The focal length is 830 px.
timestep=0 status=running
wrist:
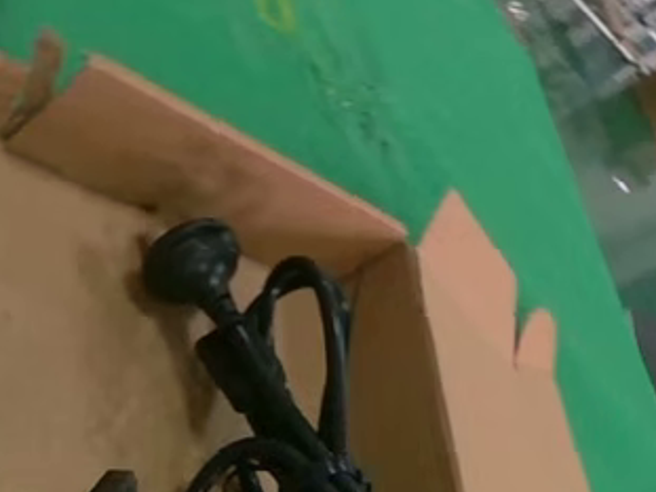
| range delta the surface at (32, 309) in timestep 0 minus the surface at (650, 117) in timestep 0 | -474.3 cm |
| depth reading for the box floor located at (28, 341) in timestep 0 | 27.1 cm |
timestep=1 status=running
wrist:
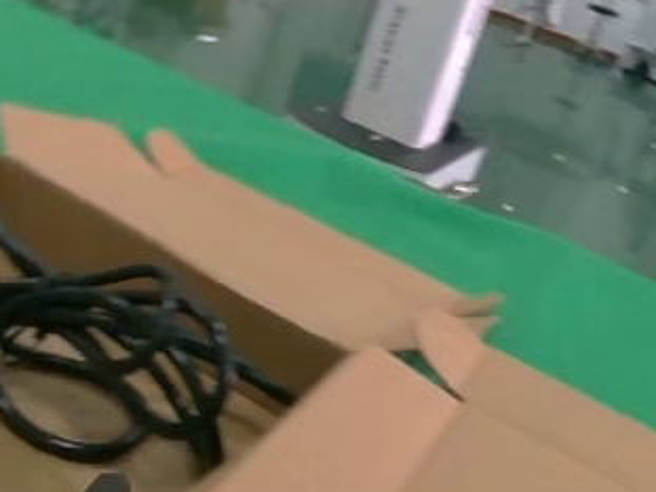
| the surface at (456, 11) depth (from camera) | 236.8 cm |
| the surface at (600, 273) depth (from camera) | 69.9 cm |
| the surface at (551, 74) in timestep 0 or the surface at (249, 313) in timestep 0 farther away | the surface at (551, 74) in timestep 0 |
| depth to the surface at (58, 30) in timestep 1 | 86.6 cm |
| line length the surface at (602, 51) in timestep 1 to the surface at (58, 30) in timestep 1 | 589.8 cm |
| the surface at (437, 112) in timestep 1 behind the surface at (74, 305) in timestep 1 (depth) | 218.6 cm |
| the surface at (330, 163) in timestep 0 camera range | 46.9 cm |
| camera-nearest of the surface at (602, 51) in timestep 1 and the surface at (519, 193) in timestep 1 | the surface at (519, 193) in timestep 1 |
